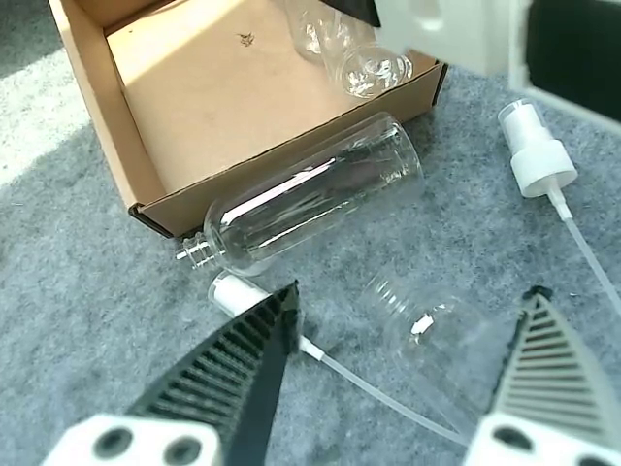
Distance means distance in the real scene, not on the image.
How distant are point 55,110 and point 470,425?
272 millimetres

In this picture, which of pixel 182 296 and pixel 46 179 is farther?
pixel 46 179

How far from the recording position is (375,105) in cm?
18.9

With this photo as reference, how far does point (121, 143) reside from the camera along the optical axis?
8.02 inches

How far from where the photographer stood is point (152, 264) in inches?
8.60

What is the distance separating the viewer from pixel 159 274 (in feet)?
0.710

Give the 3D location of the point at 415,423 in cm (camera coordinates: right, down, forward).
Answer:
(4.3, 7.9, 18.1)

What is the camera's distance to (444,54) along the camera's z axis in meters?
0.105

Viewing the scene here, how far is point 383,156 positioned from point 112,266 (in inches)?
5.68

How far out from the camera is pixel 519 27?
84 millimetres

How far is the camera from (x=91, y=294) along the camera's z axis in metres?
0.218

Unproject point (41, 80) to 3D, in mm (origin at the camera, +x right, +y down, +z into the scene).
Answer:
(-163, -92, 266)

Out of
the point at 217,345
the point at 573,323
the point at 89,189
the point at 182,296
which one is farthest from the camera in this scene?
the point at 89,189

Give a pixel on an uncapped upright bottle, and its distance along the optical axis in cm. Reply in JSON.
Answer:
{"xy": [427, 325], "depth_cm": 19.2}

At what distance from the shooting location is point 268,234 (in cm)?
19.0

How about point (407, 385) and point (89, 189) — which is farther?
point (89, 189)

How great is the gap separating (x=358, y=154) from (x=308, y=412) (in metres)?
0.112

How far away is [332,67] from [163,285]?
0.144 metres
